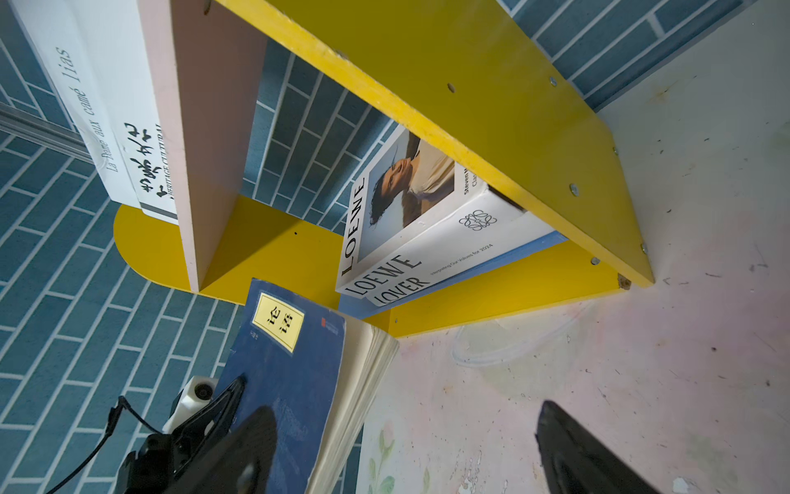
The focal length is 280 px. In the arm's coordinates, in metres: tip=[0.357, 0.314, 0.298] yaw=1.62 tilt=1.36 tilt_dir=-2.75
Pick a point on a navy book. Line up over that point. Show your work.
Navy book: at (290, 371)
Going straight down, the gripper lands at: (710, 464)
Gap right in the image ≈ -0.137 m
Gap up in the image ≈ 0.055 m
Image right, in the arm's axes = (cos(yaw), sin(yaw)) = (cos(1.62), sin(1.62)) = (-0.049, 0.999)
Image up, in the arm's axes = (-sin(yaw), cos(yaw)) = (-0.999, -0.049)
Move = gap right × image right + gap up × image up = -0.137 × (-0.049, 0.999) + 0.055 × (-0.999, -0.049) = (-0.048, -0.140) m
Goal = tip + move = (0.357, 0.314) + (-0.048, -0.140) = (0.309, 0.174) m
Distance to move = √((-0.048)² + (-0.140)²) = 0.148 m
Lined up to begin with (within 0.02 m)? 0.148 ≥ 0.02, so no
